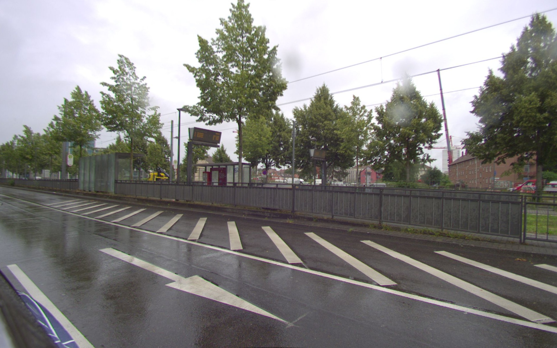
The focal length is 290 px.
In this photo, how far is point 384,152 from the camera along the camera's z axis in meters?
30.8

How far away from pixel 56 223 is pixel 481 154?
98.6ft

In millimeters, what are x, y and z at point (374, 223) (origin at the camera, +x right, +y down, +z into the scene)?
(2730, 1326, 7831)

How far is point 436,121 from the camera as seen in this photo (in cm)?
2844

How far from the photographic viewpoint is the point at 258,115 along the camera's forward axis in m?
12.5

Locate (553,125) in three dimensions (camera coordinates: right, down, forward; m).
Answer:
(20.69, -3.41, 21.40)

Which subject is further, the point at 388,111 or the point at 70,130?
the point at 388,111

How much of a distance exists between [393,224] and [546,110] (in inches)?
937

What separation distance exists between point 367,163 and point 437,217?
25651mm

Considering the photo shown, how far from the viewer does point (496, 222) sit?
19.8 ft

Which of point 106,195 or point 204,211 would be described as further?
point 106,195

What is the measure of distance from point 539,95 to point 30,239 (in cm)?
3023

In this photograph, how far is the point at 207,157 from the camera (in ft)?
109

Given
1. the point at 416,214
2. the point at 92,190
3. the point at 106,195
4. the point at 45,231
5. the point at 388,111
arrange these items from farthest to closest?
the point at 388,111 > the point at 92,190 > the point at 106,195 > the point at 45,231 > the point at 416,214

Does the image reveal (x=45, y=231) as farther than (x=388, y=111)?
No

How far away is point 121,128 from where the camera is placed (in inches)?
676

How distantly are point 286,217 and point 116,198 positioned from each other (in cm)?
1343

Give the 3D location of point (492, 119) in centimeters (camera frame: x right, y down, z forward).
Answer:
(1813, -434, 2406)

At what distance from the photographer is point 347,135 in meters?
19.9

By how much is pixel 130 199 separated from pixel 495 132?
29612 mm

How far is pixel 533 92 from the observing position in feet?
72.6

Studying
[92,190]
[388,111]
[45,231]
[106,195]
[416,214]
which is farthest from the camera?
[388,111]

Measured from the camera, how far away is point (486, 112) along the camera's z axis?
2468cm
